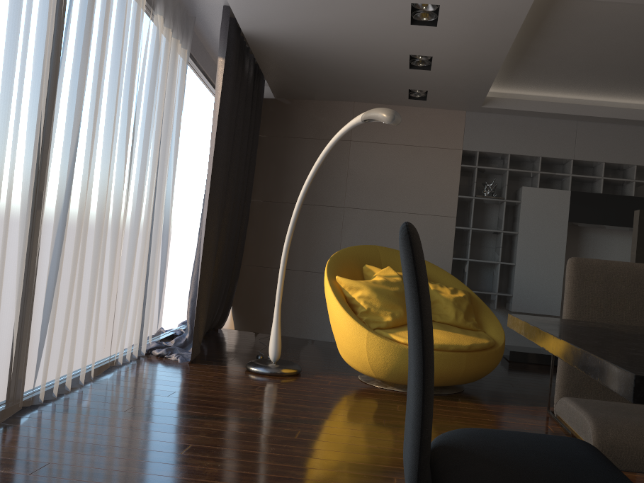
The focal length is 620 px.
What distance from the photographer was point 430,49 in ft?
15.3

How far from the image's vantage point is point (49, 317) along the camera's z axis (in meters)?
3.15

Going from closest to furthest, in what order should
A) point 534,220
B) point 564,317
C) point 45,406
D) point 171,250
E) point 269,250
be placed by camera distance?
point 564,317, point 45,406, point 171,250, point 534,220, point 269,250

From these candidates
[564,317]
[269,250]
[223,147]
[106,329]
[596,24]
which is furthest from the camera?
[269,250]

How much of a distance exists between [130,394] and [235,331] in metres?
2.99

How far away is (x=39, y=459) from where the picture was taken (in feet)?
8.17

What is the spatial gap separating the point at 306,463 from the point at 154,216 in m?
2.66

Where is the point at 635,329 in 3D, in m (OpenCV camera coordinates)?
(0.86, 0.24, 1.65)

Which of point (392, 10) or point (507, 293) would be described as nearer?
point (392, 10)

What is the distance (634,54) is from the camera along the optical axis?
15.4 ft

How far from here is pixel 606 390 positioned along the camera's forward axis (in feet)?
6.96

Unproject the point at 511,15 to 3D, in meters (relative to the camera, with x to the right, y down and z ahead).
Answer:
(1.19, -1.43, 3.84)

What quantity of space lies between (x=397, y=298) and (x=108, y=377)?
1936 mm

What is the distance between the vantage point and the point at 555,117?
6135 mm

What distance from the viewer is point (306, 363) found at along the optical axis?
5045 mm

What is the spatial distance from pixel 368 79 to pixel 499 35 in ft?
5.40

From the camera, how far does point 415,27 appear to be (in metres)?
4.24

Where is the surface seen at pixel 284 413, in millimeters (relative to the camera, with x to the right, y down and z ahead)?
(-204, 941, 3444)

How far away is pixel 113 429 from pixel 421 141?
4.38 m

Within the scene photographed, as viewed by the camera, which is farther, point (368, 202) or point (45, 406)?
point (368, 202)

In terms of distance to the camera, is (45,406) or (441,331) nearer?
(45,406)

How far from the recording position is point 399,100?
620 cm

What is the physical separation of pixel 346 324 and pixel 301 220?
261cm
